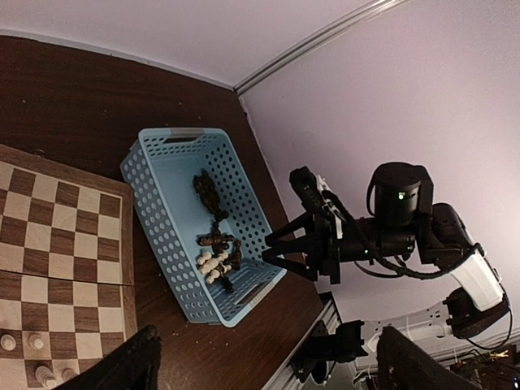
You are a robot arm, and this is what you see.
- Does reaching the board seen at column 66, row 215 mean moving the hand left or right?
= left
- how far in front of the tool tip is the light-blue basket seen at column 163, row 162, along the approach
Give it in millimeters. Number only.
= 383
- how far ahead along the gripper direction is the board seen at column 66, row 215
Give it in millimeters. Number only.
= 169
- How far is the light-blue basket displaced sideways from the gripper fingers in millimeters? Number only. Count left as positive.
= 189
